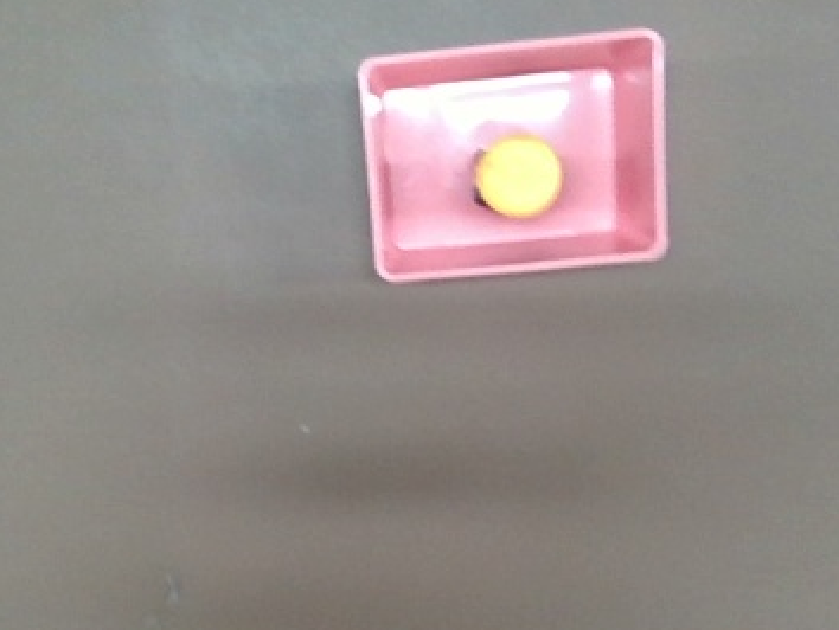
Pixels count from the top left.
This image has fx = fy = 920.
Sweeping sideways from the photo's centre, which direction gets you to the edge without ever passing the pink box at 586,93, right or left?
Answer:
Left.
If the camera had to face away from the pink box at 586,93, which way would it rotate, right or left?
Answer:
Left.
